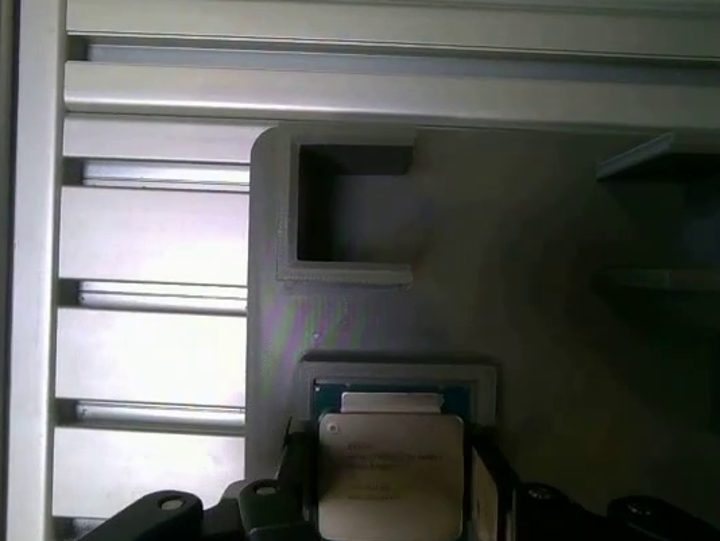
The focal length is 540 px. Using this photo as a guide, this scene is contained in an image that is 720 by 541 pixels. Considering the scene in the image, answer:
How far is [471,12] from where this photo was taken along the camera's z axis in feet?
0.56

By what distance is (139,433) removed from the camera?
6.76 inches

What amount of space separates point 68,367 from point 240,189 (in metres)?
0.08

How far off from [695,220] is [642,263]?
0.02m

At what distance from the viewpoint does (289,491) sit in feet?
0.36

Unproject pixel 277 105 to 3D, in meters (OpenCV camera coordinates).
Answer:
(-0.027, -0.052, 0.172)

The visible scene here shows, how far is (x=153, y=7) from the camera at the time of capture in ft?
0.56

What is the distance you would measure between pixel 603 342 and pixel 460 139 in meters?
0.08

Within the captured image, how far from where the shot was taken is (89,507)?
0.17 m

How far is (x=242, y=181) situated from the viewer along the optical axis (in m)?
0.17

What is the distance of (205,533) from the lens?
9.7 cm

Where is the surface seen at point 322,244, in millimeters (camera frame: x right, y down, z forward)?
(-11, -8, 165)

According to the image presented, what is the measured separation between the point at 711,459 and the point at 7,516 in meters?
0.23

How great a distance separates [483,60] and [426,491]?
13.5cm

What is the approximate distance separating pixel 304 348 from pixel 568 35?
5.11 inches

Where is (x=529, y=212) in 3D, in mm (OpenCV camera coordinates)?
(52, -18, 166)

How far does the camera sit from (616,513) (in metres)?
0.10

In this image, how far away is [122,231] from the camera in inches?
6.75
